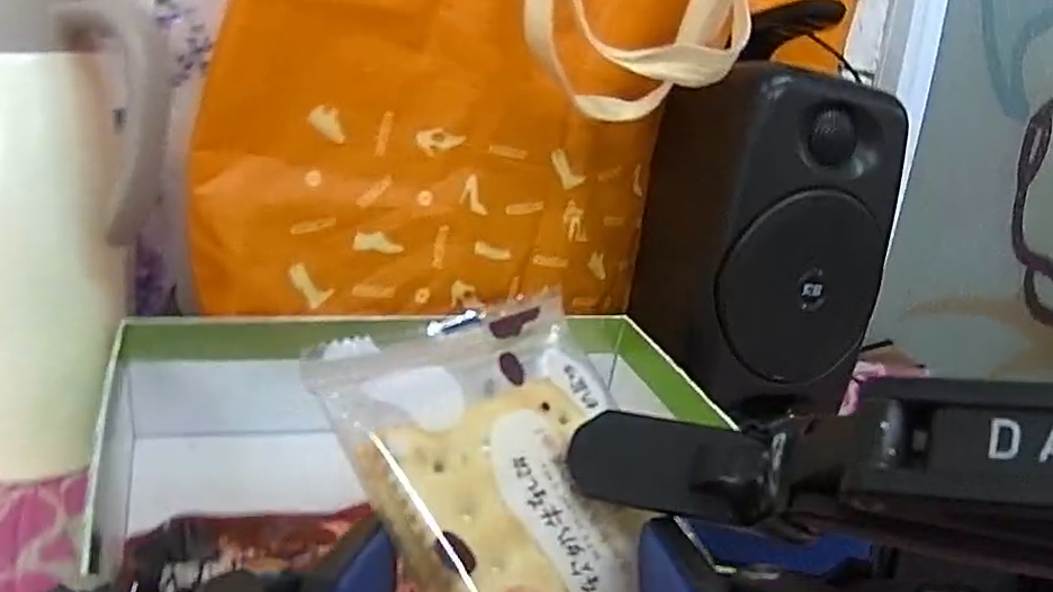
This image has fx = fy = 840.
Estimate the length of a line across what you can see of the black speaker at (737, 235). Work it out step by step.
Real size ≈ 15.4 cm
Opposite edges: (643, 217), (883, 265)
Size in the image = √((883 - 643)² + (265 - 217)²) = 245 px
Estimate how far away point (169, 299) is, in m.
0.473
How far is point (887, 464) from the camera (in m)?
0.106
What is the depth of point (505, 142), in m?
0.458
